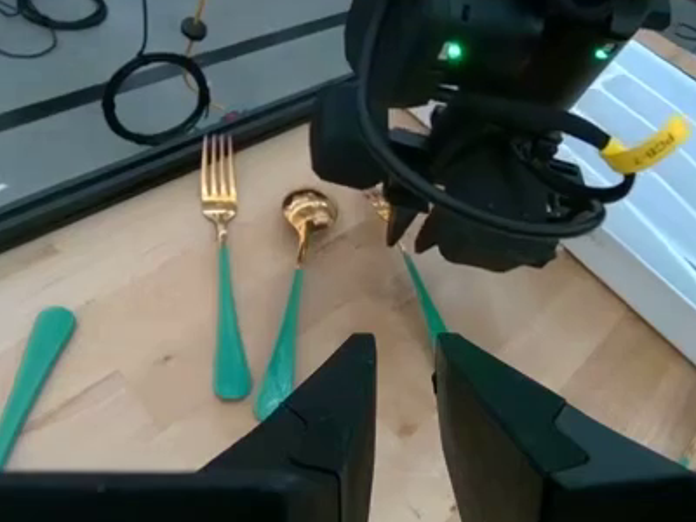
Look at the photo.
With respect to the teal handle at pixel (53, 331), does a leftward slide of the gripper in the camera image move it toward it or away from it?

toward it

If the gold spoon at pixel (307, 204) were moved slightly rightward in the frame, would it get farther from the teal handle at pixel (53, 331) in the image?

yes

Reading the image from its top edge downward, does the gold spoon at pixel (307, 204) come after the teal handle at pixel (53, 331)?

no

